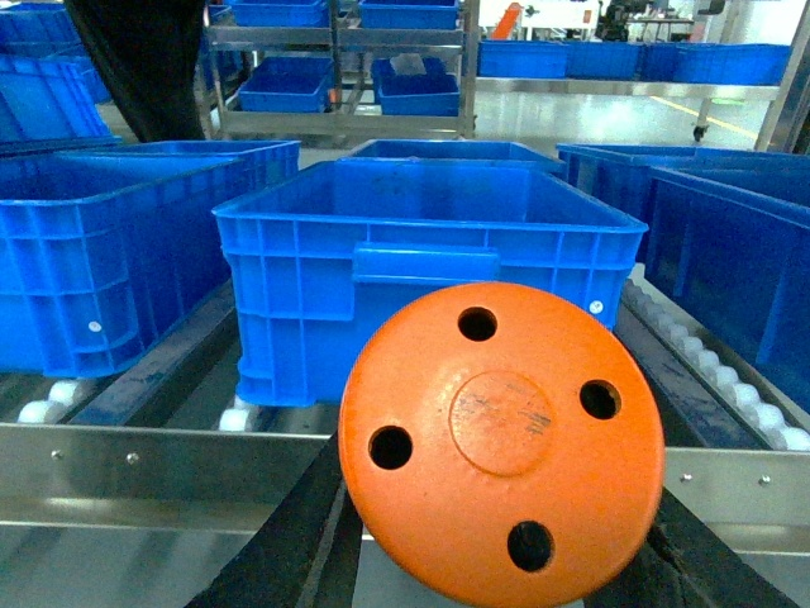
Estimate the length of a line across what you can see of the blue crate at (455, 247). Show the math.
Physical span ≈ 32.0 cm
Edge pixels: (236, 307), (606, 206)
Span in the image = √((606 - 236)² + (307 - 206)²) = 384 px
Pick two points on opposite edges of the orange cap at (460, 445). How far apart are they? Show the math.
Physical span ≈ 4.2 cm
Edge pixels: (339, 445), (662, 445)
Span in the image = 662 - 339 = 323 px
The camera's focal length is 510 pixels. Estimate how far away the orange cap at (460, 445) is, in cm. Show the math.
Distance from the camera = focal length · physical span / span in the image = 510 · 4.2 / 323 = 6.6 cm
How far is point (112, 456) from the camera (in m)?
0.370
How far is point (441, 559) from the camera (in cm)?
6.4
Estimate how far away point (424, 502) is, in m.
0.065
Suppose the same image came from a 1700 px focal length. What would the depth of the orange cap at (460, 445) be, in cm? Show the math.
Distance from the camera = focal length · physical span / span in the image = 1700 · 4.2 / 323 = 22.1 cm
